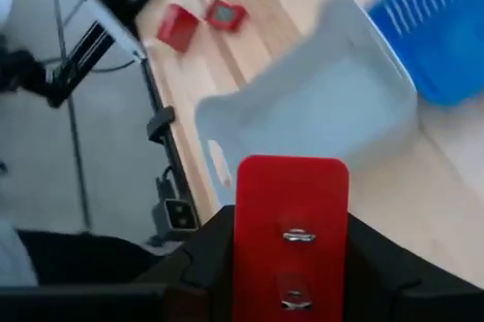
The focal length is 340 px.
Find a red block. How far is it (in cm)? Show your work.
Position in the image: (180, 22)
Endpoints: (169, 45), (185, 9)
Size in pixels = sqrt((185 - 169)^2 + (45 - 9)^2) = 39 px
Actual size ≈ 5.9 cm
Distance from the camera = focal length * actual size / size in pixels = 340 * 5.9 / 39 = 51.4 cm
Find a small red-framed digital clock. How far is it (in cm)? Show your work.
Position in the image: (225, 14)
Endpoints: (221, 29), (229, 3)
Size in pixels = sqrt((229 - 221)^2 + (29 - 3)^2) = 27 px
Actual size ≈ 3.9 cm
Distance from the camera = focal length * actual size / size in pixels = 340 * 3.9 / 27 = 49.1 cm
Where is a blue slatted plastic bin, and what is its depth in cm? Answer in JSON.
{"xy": [470, 26], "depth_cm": 30.2}
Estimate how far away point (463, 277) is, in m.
0.266
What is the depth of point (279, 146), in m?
0.387
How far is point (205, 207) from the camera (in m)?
0.433
